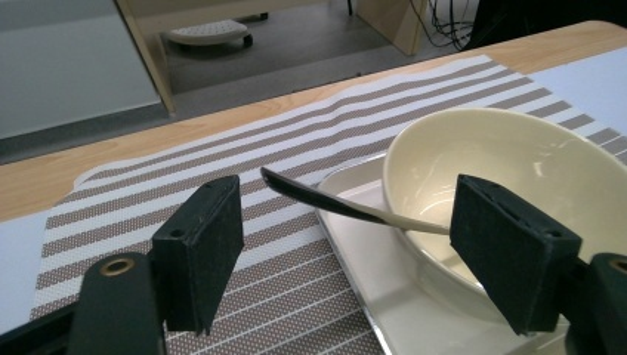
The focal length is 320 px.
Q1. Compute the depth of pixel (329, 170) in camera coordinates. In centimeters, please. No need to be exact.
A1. 25 centimeters

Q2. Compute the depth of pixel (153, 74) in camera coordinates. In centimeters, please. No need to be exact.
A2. 116 centimeters

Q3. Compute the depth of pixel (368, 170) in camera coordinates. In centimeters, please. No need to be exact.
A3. 24 centimeters

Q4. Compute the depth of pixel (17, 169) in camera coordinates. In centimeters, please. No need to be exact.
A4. 29 centimeters

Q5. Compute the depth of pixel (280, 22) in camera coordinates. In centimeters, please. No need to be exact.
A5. 181 centimeters

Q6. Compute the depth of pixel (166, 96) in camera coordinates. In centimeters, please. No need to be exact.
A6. 122 centimeters

